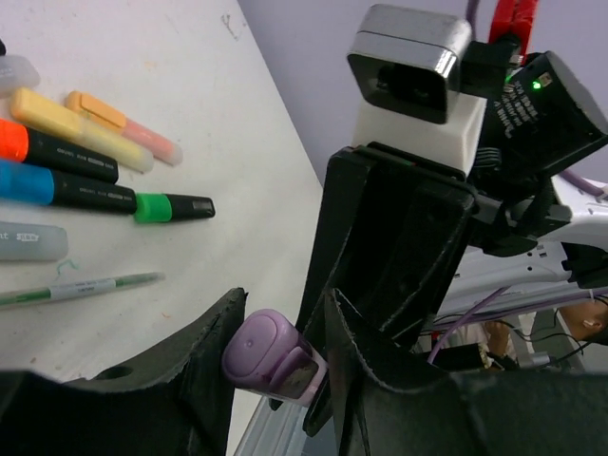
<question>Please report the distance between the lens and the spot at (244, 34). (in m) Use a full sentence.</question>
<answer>The distance from the camera to the spot at (244, 34) is 0.665 metres.</answer>
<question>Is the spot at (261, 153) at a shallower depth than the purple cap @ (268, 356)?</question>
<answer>No.</answer>
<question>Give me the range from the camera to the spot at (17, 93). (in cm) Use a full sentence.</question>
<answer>The spot at (17, 93) sits 25.3 centimetres from the camera.</answer>
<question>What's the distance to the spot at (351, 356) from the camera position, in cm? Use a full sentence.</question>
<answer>Looking through the camera, the spot at (351, 356) is about 8.3 centimetres away.</answer>
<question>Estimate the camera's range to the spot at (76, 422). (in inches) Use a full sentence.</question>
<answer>Relative to the camera, the spot at (76, 422) sits at a depth of 1.6 inches.</answer>
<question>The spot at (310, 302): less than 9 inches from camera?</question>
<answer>Yes.</answer>
